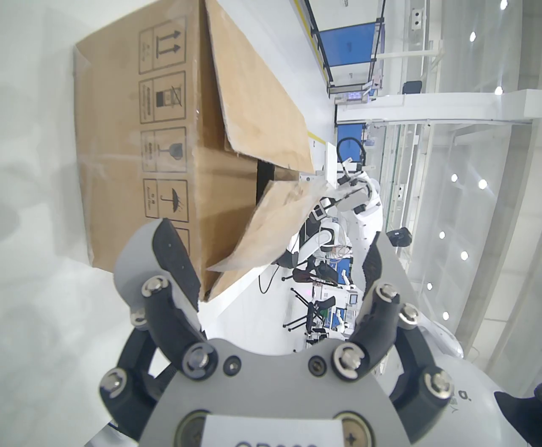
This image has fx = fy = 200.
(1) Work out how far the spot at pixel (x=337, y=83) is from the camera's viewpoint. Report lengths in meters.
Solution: Somewhere near 4.92 m.
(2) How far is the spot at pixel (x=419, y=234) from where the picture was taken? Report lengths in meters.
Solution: Roughly 5.98 m.
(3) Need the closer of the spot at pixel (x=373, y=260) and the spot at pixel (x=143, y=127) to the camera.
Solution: Pretty sure it's the spot at pixel (x=373, y=260).
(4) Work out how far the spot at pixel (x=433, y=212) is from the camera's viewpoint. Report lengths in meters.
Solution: The depth is 5.74 m.
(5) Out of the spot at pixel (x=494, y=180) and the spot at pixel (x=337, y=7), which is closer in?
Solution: Going with the spot at pixel (x=337, y=7).
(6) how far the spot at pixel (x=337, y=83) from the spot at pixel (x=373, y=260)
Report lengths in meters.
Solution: roughly 6.13 m
